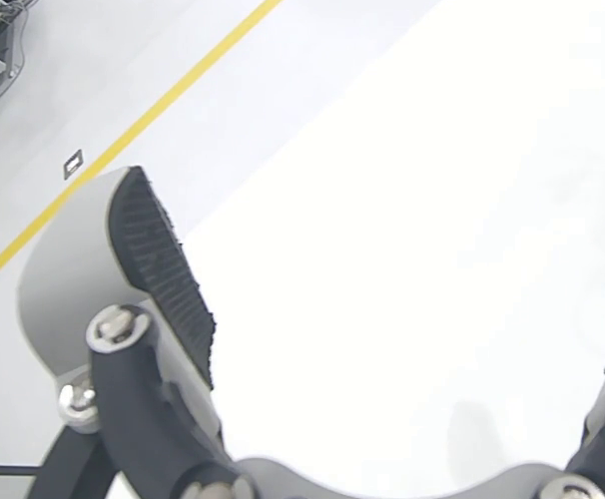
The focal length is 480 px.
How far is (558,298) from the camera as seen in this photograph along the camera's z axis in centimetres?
31.5

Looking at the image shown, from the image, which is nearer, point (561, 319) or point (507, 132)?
point (561, 319)

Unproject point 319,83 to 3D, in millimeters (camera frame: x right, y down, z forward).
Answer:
(55, -566, 1601)

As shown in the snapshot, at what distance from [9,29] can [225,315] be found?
4.566 meters

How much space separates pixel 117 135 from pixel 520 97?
2206 mm

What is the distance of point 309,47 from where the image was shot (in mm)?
1701

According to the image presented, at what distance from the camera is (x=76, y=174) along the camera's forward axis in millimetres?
2382

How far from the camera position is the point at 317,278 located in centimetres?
45.0

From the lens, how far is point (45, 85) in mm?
3049

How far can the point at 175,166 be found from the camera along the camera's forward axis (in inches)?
76.09

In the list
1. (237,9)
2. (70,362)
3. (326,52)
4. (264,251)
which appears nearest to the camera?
(70,362)

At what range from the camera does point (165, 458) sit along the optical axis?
0.075 m

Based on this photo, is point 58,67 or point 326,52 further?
point 58,67

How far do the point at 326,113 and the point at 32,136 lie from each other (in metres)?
2.856

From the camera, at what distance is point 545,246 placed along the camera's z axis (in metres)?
0.333

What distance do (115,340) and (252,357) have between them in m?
0.384

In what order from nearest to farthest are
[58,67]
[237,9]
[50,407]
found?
[50,407]
[237,9]
[58,67]

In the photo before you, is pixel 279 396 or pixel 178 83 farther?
pixel 178 83

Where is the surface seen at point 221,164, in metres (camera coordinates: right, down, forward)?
(-0.290, -0.308, 1.771)

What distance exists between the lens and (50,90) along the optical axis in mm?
2975

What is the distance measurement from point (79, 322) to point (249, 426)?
1.208 ft

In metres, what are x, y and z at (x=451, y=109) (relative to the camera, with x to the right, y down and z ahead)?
(0.138, -0.131, 0.422)

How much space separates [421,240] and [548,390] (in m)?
0.153
